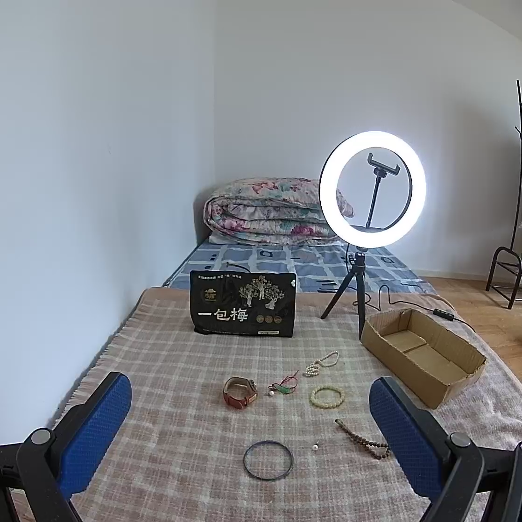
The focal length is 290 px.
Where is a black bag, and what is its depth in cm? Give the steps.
Location: (227, 302)
Opposite edges: (190, 302), (295, 305)
Span in the image = sqrt((295 - 190)^2 + (305 - 302)^2) = 105 px
True span ≈ 23.7 cm
Depth = focal length * true span / span in the image = 290 * 23.7 / 105 = 65.5 cm
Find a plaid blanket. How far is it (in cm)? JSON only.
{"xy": [170, 496], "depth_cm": 30.3}
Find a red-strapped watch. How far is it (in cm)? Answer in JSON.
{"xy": [247, 386], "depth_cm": 49.0}
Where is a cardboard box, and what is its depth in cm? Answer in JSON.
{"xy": [432, 359], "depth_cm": 54.0}
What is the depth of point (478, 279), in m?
1.89
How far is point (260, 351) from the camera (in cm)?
60.8
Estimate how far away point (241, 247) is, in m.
1.41
